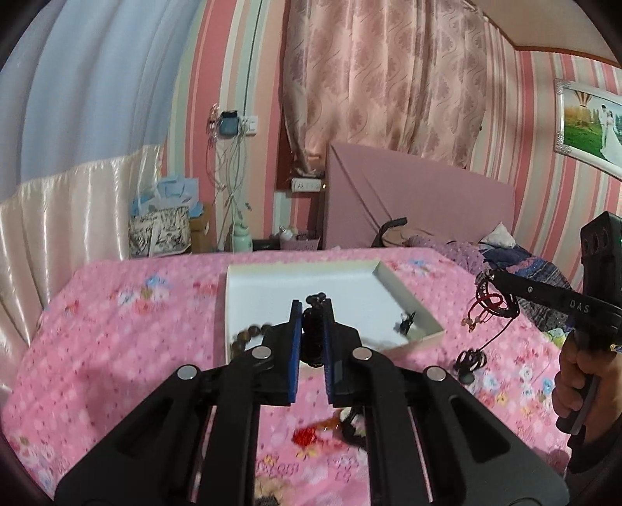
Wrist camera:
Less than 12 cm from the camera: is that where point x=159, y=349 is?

Nope.

